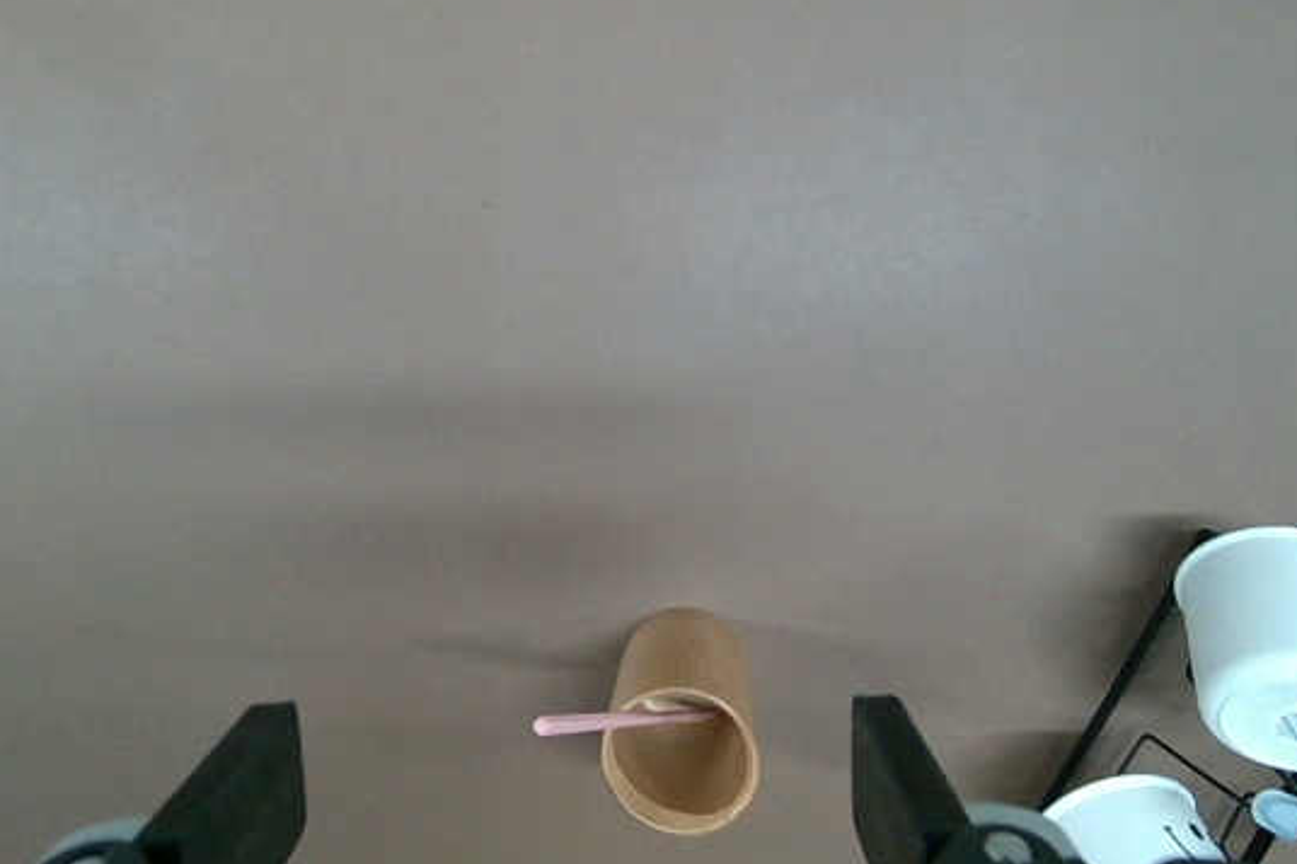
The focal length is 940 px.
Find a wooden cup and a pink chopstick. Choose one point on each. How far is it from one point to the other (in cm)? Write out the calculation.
Wooden cup: pixel (688, 778), depth ≈ 52.3 cm
Pink chopstick: pixel (623, 720), depth ≈ 47.9 cm
Offset in the image plane ≈ 6.1 cm
Depth offset = 52.3 - 47.9 = 4.4 cm
Distance = √(offset in the image plane² + depth offset²) = √(6.1² + 4.4²) = 7.5 cm
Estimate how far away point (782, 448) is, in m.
0.588
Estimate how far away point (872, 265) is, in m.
0.575
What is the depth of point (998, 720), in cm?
59.3
